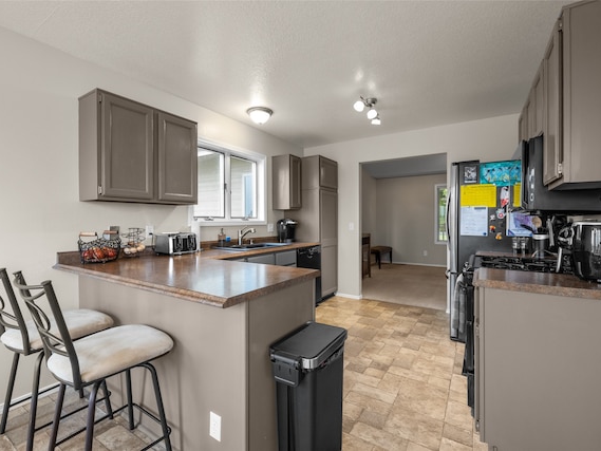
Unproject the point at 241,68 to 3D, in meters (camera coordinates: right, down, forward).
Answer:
(-0.49, -1.30, 2.43)

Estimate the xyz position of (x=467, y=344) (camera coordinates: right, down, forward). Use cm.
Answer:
(112, 80, 204)

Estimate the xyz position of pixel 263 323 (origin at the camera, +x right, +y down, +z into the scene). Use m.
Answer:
(-0.17, 0.43, 1.30)

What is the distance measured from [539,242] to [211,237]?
10.3 ft

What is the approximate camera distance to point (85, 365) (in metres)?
1.17

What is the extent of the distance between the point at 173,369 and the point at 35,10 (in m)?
2.27

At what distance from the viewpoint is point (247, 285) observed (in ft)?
4.31

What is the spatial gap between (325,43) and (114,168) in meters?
1.79

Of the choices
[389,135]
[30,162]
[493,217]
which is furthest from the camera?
[389,135]

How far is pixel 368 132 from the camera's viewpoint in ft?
14.0

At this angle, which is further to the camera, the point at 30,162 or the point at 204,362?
the point at 30,162

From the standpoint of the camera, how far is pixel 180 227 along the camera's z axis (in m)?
3.00

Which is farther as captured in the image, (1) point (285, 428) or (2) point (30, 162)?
(2) point (30, 162)

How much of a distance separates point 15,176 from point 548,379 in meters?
3.24

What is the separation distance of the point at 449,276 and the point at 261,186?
2637 mm

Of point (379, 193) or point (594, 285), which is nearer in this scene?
point (594, 285)

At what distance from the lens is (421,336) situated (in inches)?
123

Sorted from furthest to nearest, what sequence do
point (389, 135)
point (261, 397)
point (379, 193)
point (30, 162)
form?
point (379, 193), point (389, 135), point (30, 162), point (261, 397)

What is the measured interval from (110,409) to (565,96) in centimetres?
297

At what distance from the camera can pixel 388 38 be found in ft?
6.82

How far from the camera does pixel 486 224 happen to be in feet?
9.69

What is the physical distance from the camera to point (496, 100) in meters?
3.18

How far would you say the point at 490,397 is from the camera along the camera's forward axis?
1506 millimetres
